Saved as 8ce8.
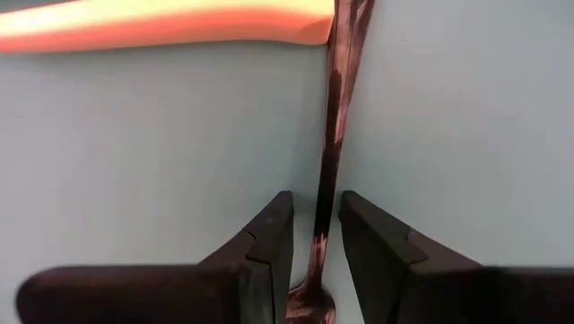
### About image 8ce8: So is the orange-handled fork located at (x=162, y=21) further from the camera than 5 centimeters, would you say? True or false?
True

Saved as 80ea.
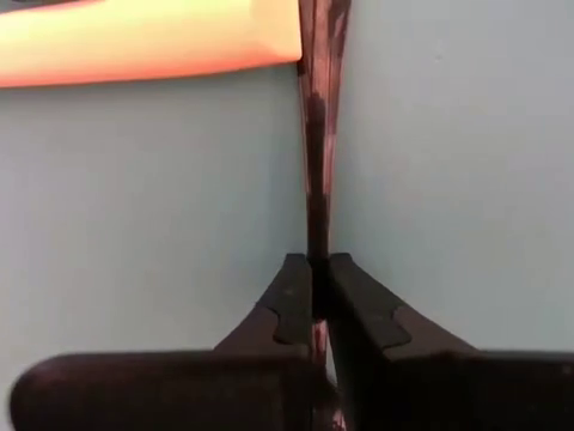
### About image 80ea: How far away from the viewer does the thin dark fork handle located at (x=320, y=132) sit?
9.6 centimeters

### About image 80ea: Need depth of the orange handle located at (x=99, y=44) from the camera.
8.1 centimeters

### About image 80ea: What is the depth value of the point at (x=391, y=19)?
9.4 centimeters

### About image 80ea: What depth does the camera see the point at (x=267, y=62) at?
8.6 centimeters

